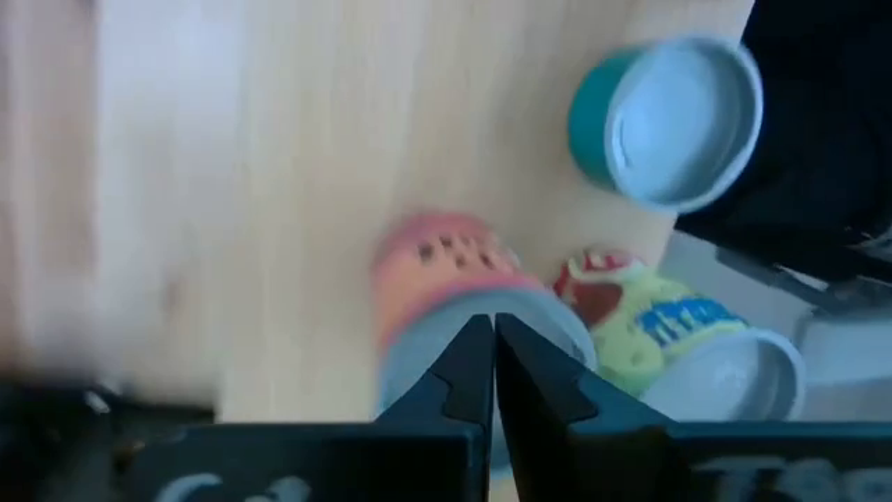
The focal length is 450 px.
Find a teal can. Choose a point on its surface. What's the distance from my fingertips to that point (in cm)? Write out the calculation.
Where the fingertips would meet: at (492, 334), depth ~ 11.0 cm
Teal can: at (664, 123), depth ~ 17.6 cm
Ahead = object depth - fingertip depth = 17.6 - 11.0 = 6.6 cm
Right of the fingertips ~ 7.4 cm
Down from the fingertips ~ -7.1 cm
Distance = sqrt(ahead**2 + right**2 + down**2) = sqrt(6.6**2 + 7.4**2 + (-7.1)**2) = 12.2 cm
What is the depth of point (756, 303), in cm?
136.7
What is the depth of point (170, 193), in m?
0.30
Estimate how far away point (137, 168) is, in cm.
29.3
